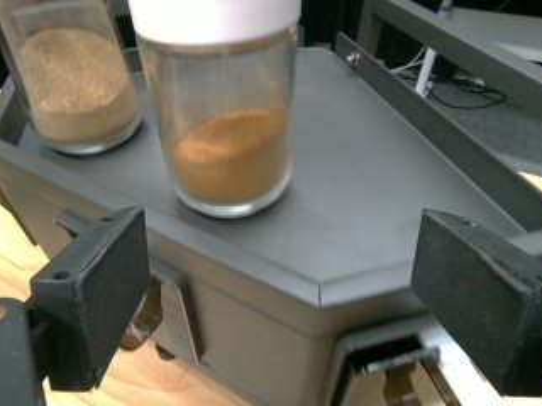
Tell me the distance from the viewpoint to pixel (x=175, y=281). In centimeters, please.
14.4 centimeters.
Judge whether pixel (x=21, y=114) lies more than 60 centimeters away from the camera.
No.
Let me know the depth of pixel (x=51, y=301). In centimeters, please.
6.2 centimeters.
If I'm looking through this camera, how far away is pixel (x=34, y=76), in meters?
0.191 meters.
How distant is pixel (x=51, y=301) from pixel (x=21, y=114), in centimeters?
24.1 centimeters.
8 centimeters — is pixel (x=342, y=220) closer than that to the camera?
No.
